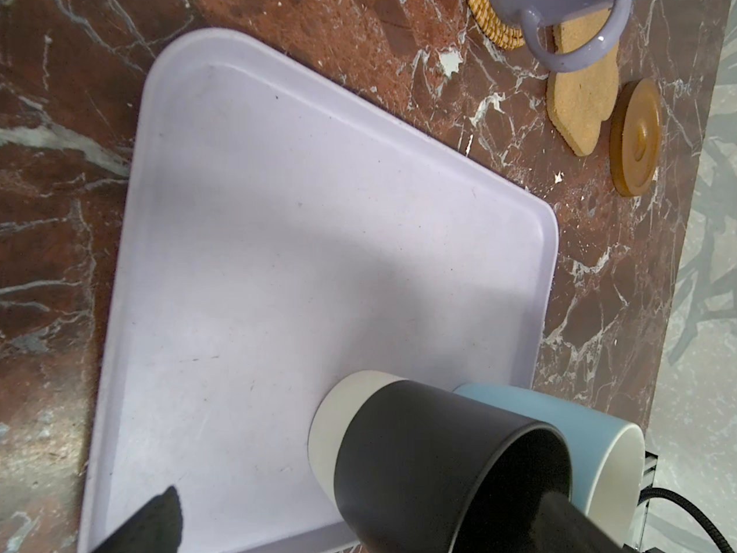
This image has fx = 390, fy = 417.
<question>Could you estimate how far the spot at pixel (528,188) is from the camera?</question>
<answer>about 32.1 centimetres</answer>
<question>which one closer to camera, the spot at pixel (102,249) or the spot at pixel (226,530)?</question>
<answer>the spot at pixel (102,249)</answer>
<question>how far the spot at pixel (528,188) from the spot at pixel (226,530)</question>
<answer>about 30.0 centimetres</answer>
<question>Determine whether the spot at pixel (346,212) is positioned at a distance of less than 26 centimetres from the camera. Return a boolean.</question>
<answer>true</answer>
